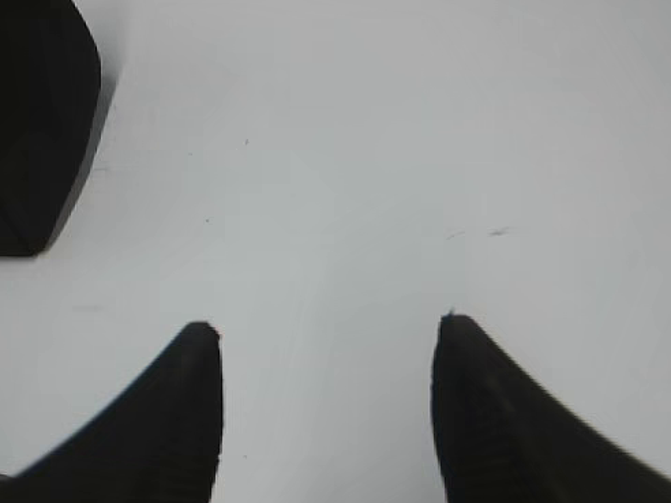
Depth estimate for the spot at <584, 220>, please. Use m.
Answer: Somewhere near 0.406 m.
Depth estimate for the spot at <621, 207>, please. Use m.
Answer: Somewhere near 0.410 m.
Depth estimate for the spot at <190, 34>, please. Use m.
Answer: Somewhere near 0.496 m.
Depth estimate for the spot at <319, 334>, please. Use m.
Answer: Somewhere near 0.370 m.
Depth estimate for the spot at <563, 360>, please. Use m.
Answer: Somewhere near 0.360 m.
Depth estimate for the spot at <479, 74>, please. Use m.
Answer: Somewhere near 0.471 m.
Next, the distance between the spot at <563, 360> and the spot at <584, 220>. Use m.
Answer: My estimate is 0.094 m.
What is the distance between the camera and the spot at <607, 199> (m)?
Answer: The camera is 0.413 m from the spot at <607, 199>.
